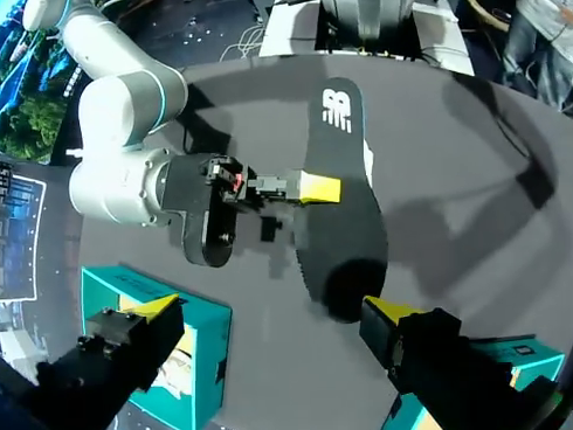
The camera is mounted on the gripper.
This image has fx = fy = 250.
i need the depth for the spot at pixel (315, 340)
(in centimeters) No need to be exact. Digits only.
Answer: 45
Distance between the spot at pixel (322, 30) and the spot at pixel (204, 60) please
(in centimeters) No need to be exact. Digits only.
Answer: 114
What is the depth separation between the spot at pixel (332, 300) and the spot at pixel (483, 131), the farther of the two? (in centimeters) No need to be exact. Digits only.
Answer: 18
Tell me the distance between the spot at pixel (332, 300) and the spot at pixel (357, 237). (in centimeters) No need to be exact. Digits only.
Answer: 6
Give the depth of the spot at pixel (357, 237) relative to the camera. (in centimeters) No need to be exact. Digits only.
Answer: 22
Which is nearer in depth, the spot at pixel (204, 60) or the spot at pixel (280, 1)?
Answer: spot at pixel (280, 1)
